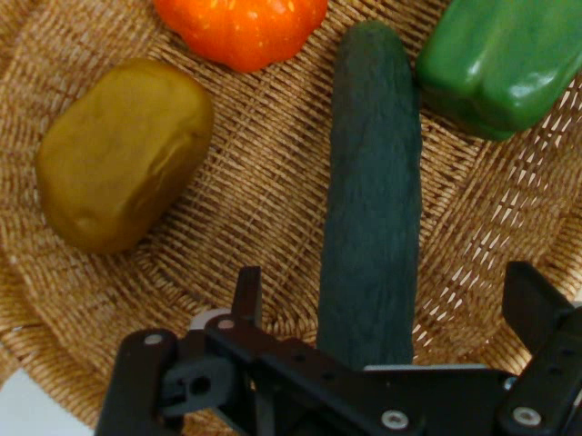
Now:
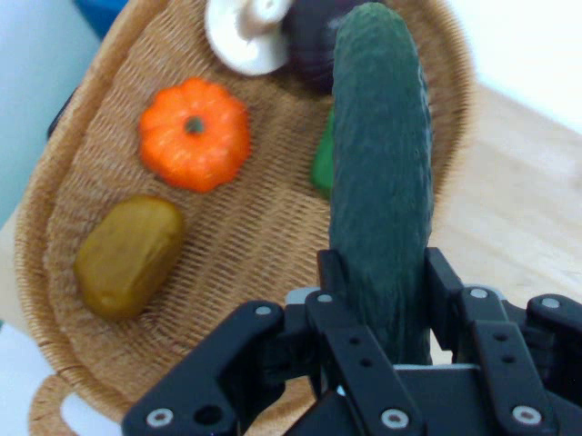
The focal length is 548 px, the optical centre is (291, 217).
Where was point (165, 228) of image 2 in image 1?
[186, 120]
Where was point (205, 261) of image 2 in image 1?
[237, 178]
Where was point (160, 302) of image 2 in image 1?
[165, 230]
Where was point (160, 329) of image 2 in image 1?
[163, 270]
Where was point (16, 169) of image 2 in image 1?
out of view
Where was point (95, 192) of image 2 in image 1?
[77, 50]
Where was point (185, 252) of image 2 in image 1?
[208, 161]
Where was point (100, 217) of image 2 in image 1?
[83, 91]
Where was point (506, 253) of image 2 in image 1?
out of view
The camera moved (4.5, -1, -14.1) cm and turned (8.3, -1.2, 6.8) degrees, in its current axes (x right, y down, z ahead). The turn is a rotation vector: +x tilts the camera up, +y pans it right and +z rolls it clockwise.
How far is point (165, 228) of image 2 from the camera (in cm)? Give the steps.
Match in image 1: (186, 120)
Lens distortion: small
Without the rotation = (186, 120) rotated by (-8.3, 1.2, -6.8) degrees = (193, 213)
Disparity in x = 193 − 165 = 28 px
Pixels from centre = 193 − 291 = -98 px
Depth = (focal length × move right − pixels from centre × move ahead) / disparity = (548 × 4.5 − (-98) × (-14.1)) / 28 = (2466 − 1381.8) / 28 = 1084.2 / 28 = 38.7 cm
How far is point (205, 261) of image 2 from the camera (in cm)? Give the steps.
Match in image 1: (237, 178)
Lens distortion: small
Without the rotation = (237, 178) rotated by (-8.3, 1.2, -6.8) degrees = (249, 263)
Disparity in x = 249 − 205 = 44 px
Pixels from centre = 249 − 291 = -42 px
Depth = (focal length × move right − pixels from centre × move ahead) / disparity = (548 × 4.5 − (-42) × (-14.1)) / 44 = (2466 − 592.2) / 44 = 1873.8 / 44 = 42.6 cm
